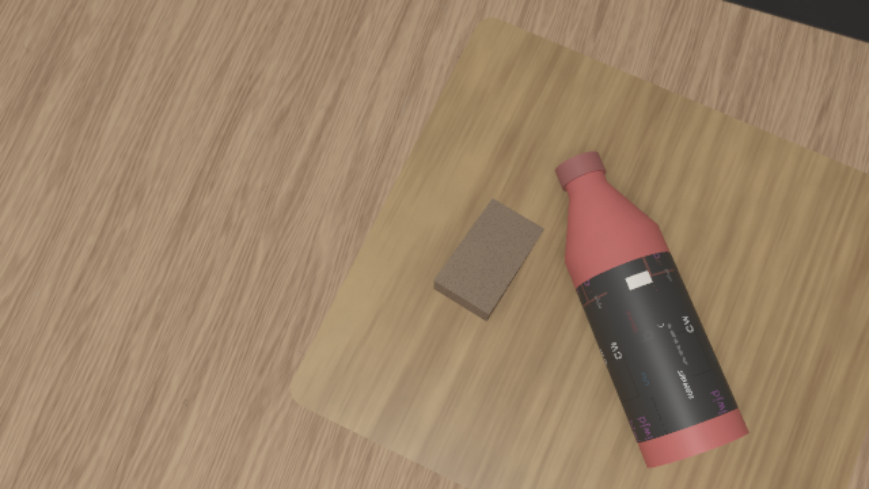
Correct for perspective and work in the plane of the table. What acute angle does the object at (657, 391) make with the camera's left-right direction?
71°
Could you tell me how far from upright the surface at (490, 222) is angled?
71°
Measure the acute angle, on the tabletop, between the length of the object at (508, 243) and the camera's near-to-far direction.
33°
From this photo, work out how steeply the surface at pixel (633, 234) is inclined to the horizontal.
11°
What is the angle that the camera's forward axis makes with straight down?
15°
